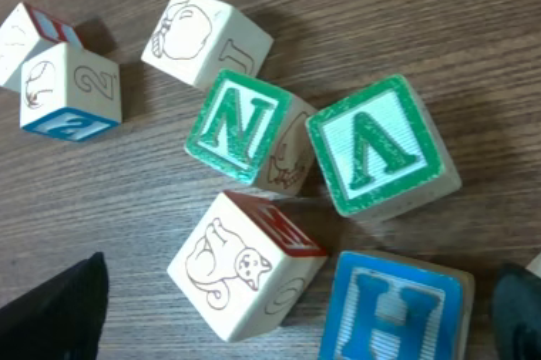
Input: The blue-sided cube @ [403, 299] relative to the end effector axis, up/down, as seen from the wrist camera in meters? Round it. Reply in plain English.
Output: To line the gripper up with the blue-sided cube @ [403, 299] in its own frame, it must move 0.01 m down.
Input: The cat cube @ [207, 39] relative to the end effector axis, up/down, as seen from the wrist camera in meters? Round it. Reply in plain English.
Output: To line the gripper up with the cat cube @ [207, 39] in its own frame, it must move 0.03 m up.
Input: With respect to the gripper, is the cat cube @ [207, 39] located on the left or on the right? Reply in plain English.
Output: With respect to the fingers, the cat cube @ [207, 39] is located on the left.
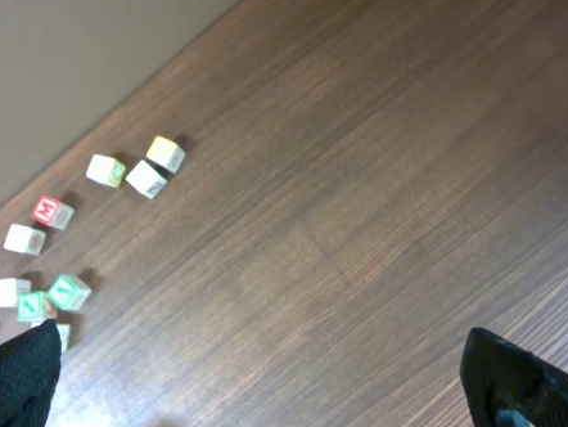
Input: With respect to the gripper, is the pale wooden cube @ [145, 180] located on the left or on the right? Reply in plain English.
Output: With respect to the fingers, the pale wooden cube @ [145, 180] is located on the left.
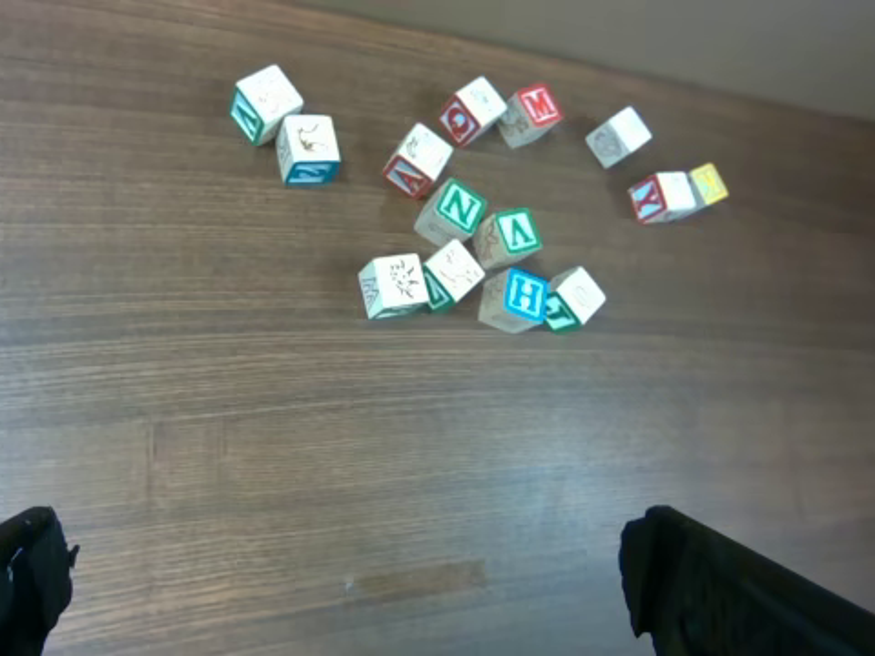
Input: With respect to the gripper, is the cube @ [267, 99] located on the left or on the right? Reply in plain English.
Output: With respect to the fingers, the cube @ [267, 99] is located on the left.
